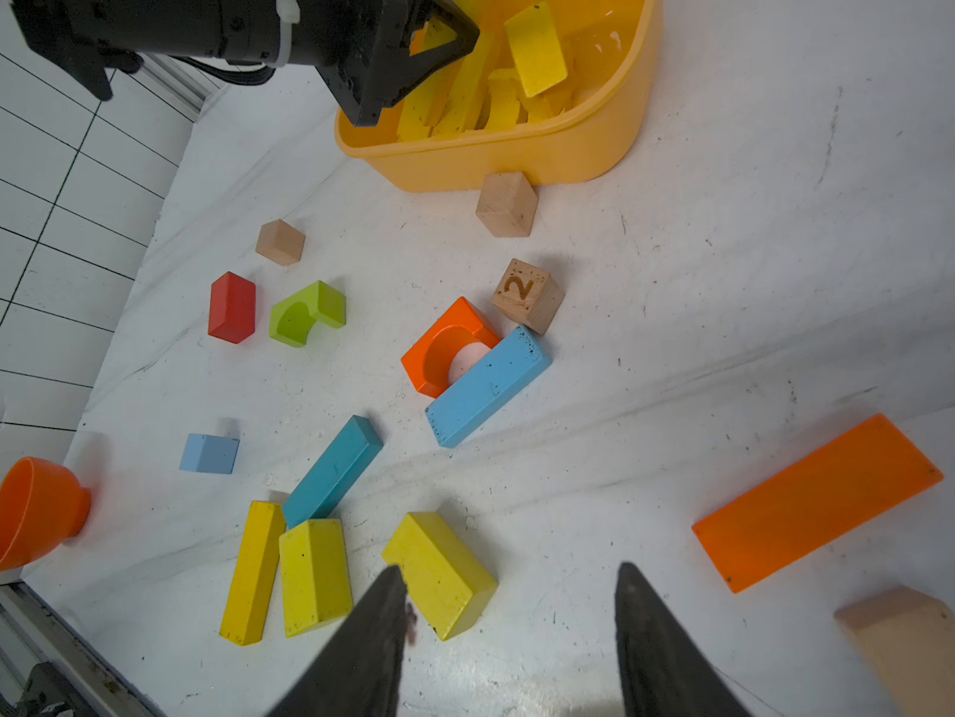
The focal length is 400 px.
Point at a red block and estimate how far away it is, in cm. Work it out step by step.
Position in the image: (233, 308)
Edge pixels: (230, 342), (236, 275)
Apparent size = √((236 - 230)² + (342 - 275)²) = 67 px
Actual size ≈ 6.6 cm
Depth = focal length · actual size / apparent size = 400 · 6.6 / 67 = 39.4 cm
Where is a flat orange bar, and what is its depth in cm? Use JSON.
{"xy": [820, 503], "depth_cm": 16.8}
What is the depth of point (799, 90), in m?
0.230
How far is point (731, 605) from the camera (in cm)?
18.1
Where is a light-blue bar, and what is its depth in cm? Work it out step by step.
Position in the image: (488, 386)
Edge pixels: (434, 433), (538, 342)
Apparent size = √((538 - 434)² + (433 - 342)²) = 138 px
Actual size ≈ 8.7 cm
Depth = focal length · actual size / apparent size = 400 · 8.7 / 138 = 25.2 cm
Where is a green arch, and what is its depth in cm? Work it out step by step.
Position in the image: (308, 310)
Edge pixels: (269, 333), (344, 296)
Apparent size = √((344 - 269)² + (333 - 296)²) = 84 px
Actual size ≈ 7.1 cm
Depth = focal length · actual size / apparent size = 400 · 7.1 / 84 = 33.8 cm
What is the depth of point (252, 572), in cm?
30.1
